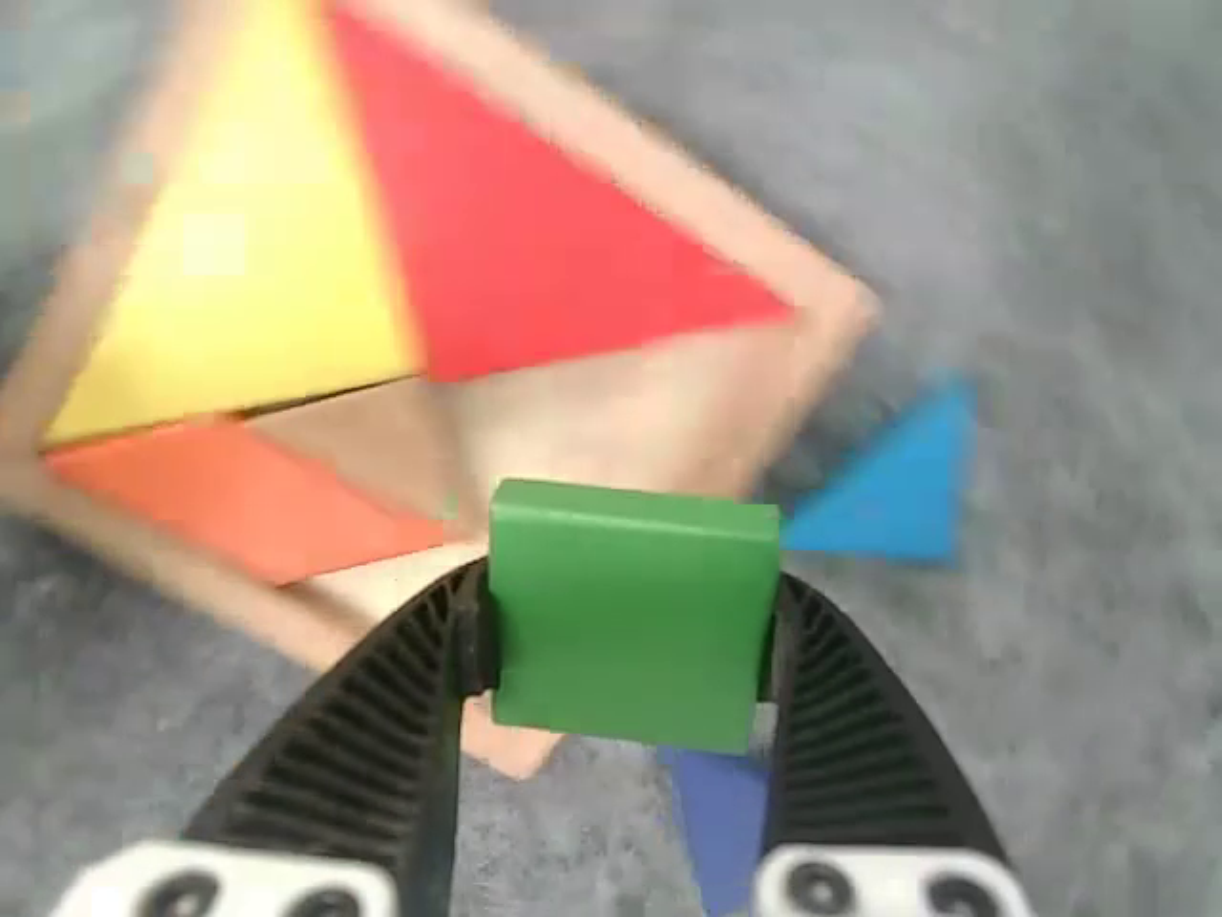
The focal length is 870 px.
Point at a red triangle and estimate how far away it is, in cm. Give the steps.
Position in the image: (531, 262)
Edges: (426, 353), (564, 153)
Apparent size = sqrt((564 - 426)^2 + (353 - 153)^2) = 243 px
Real size ≈ 4.3 cm
Distance from the camera = focal length * real size / apparent size = 870 * 4.3 / 243 = 15.4 cm
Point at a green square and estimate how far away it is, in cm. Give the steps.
Position in the image: (634, 597)
Edges: (498, 599), (767, 631)
Apparent size = sqrt((767 - 498)^2 + (631 - 599)^2) = 271 px
Real size ≈ 3.6 cm
Distance from the camera = focal length * real size / apparent size = 870 * 3.6 / 271 = 11.6 cm
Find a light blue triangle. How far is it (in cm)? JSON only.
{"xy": [892, 507], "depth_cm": 17.2}
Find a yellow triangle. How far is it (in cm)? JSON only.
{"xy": [260, 295], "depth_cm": 15.7}
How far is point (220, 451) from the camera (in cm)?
16.5
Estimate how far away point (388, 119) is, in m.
0.149
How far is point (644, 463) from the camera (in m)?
0.175
